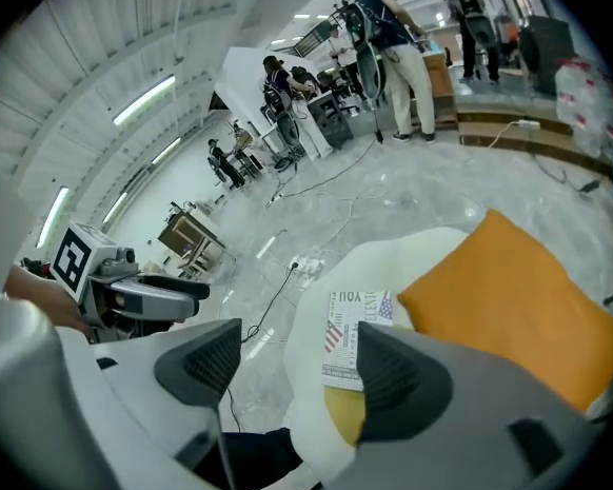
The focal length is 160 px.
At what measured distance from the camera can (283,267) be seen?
109.7cm

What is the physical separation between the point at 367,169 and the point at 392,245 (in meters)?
1.115

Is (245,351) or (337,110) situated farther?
(337,110)

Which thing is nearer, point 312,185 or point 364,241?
point 364,241

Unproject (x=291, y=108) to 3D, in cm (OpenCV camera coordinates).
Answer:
(-17.0, -175.7, 164.9)

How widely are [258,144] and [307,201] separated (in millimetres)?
2609

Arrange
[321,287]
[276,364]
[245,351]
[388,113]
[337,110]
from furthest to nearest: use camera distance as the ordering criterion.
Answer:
[337,110]
[388,113]
[245,351]
[276,364]
[321,287]

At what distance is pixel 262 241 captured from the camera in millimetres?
1500

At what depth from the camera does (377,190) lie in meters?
1.082

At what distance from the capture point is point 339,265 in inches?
22.34

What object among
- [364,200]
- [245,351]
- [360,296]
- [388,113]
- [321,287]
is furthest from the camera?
[388,113]

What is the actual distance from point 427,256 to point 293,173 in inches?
93.50

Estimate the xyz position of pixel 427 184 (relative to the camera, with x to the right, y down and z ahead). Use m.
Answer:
(0.776, -0.382, 0.853)

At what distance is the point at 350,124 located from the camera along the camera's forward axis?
197.9 centimetres

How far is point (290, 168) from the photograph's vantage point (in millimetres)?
2721

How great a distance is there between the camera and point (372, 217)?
0.948 metres

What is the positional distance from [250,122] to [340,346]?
4.656 meters

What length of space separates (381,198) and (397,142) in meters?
0.931

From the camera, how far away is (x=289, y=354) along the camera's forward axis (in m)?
0.452

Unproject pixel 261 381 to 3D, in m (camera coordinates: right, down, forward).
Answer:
(-0.215, 0.691, 0.628)

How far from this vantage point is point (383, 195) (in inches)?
39.81

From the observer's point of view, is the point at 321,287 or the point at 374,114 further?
the point at 374,114

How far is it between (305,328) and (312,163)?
2.301 m
